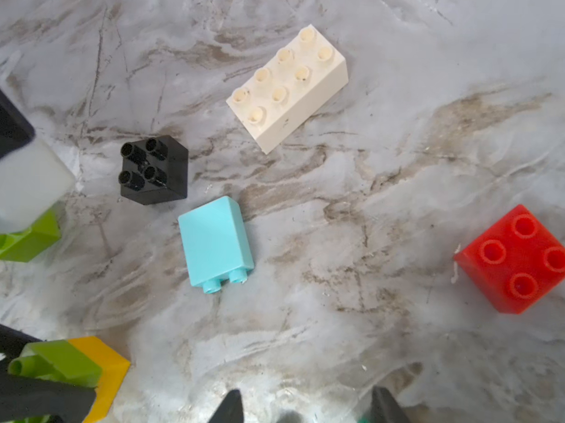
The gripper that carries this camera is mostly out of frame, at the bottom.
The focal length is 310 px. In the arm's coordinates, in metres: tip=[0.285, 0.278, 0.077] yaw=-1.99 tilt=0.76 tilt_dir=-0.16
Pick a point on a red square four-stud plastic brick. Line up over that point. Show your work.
Red square four-stud plastic brick: pixel (517, 259)
Spot straight below the gripper: (340, 373)
Gap right in the image ≈ 0.078 m
Gap up in the image ≈ 0.047 m
Image right, in the arm's axes = (cos(yaw), sin(yaw)) = (cos(-1.99), sin(-1.99)) = (-0.407, -0.913)
Image up, in the arm's axes = (-sin(yaw), cos(yaw)) = (0.913, -0.407)
Move = gap right * image right + gap up * image up = 0.078 * (-0.407, -0.913) + 0.047 * (0.913, -0.407) = (0.011, -0.090) m
New position = tip + move = (0.285, 0.278) + (0.011, -0.090) = (0.296, 0.188) m
Distance to move = sqrt(0.011^2 + (-0.090)^2) = 0.091 m
Already lined up (within 0.02 m)? 0.091 >= 0.02, so no
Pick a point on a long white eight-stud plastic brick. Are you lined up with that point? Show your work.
Long white eight-stud plastic brick: pixel (286, 86)
Spot straight below the gripper: (340, 373)
Gap right in the image ≈ -0.022 m
Gap up in the image ≈ 0.139 m
Image right, in the arm's axes = (cos(yaw), sin(yaw)) = (cos(-1.99), sin(-1.99)) = (-0.407, -0.913)
Image up, in the arm's axes = (-sin(yaw), cos(yaw)) = (0.913, -0.407)
Move = gap right * image right + gap up * image up = -0.022 * (-0.407, -0.913) + 0.139 * (0.913, -0.407) = (0.136, -0.036) m
New position = tip + move = (0.285, 0.278) + (0.136, -0.036) = (0.421, 0.242) m
Distance to move = sqrt(0.136^2 + (-0.036)^2) = 0.141 m
Lined up (within 0.02 m)? 0.141 >= 0.02, so no
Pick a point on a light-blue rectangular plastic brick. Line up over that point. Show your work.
Light-blue rectangular plastic brick: pixel (215, 241)
Spot straight below the gripper: (340, 373)
Gap right in the image ≈ -0.063 m
Gap up in the image ≈ 0.061 m
Image right, in the arm's axes = (cos(yaw), sin(yaw)) = (cos(-1.99), sin(-1.99)) = (-0.407, -0.913)
Image up, in the arm's axes = (-sin(yaw), cos(yaw)) = (0.913, -0.407)
Move = gap right * image right + gap up * image up = -0.063 * (-0.407, -0.913) + 0.061 * (0.913, -0.407) = (0.081, 0.033) m
New position = tip + move = (0.285, 0.278) + (0.081, 0.033) = (0.366, 0.311) m
Distance to move = sqrt(0.081^2 + 0.033^2) = 0.087 m
Already lined up (within 0.02 m)? 0.087 >= 0.02, so no
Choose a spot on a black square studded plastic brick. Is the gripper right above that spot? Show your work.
Black square studded plastic brick: pixel (155, 170)
Spot straight below the gripper: (340, 373)
Gap right in the image ≈ -0.097 m
Gap up in the image ≈ 0.098 m
Image right, in the arm's axes = (cos(yaw), sin(yaw)) = (cos(-1.99), sin(-1.99)) = (-0.407, -0.913)
Image up, in the arm's axes = (-sin(yaw), cos(yaw)) = (0.913, -0.407)
Move = gap right * image right + gap up * image up = -0.097 * (-0.407, -0.913) + 0.098 * (0.913, -0.407) = (0.129, 0.049) m
New position = tip + move = (0.285, 0.278) + (0.129, 0.049) = (0.414, 0.327) m
Distance to move = sqrt(0.129^2 + 0.049^2) = 0.138 m
Lined up (within 0.02 m)? 0.138 >= 0.02, so no
